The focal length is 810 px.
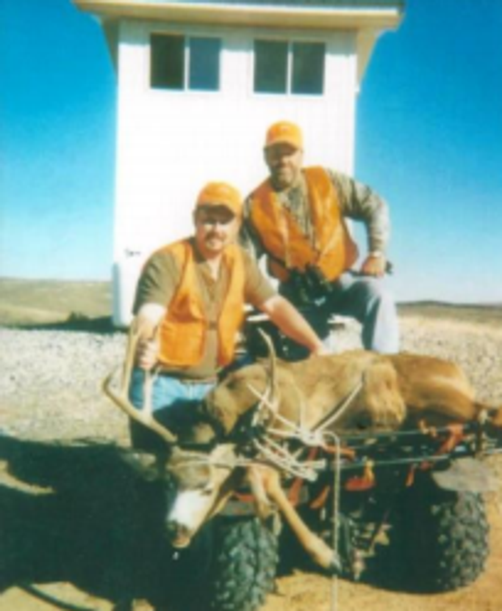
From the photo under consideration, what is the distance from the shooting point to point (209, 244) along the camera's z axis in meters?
4.21

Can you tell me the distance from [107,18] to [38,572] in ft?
34.2

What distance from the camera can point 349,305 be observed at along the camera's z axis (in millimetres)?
4695

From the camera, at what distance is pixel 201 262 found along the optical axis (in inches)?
167

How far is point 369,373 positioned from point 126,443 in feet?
12.0

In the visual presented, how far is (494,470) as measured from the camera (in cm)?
584

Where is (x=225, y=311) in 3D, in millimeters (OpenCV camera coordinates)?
(-131, 30, 4238)

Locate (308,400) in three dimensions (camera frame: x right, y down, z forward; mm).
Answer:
(248, 407, 3459)

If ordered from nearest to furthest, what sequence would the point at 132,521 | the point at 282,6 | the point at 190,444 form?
the point at 190,444 → the point at 132,521 → the point at 282,6

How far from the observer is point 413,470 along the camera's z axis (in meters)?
3.48

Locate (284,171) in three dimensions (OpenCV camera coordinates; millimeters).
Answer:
(210, -834, 5047)

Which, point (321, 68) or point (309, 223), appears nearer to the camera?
point (309, 223)

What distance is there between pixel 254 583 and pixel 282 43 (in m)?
11.3

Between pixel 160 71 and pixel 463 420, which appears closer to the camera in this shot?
pixel 463 420

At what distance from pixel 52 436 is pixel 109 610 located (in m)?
3.61

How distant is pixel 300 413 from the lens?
3275 mm

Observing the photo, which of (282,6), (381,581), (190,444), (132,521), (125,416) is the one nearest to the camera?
(190,444)

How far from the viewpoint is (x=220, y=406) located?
332cm

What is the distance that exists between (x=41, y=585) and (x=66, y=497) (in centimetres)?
149

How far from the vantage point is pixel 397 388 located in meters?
3.53

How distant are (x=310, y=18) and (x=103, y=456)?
860 centimetres

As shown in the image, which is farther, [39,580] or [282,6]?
[282,6]

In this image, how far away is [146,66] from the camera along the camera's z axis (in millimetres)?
13109
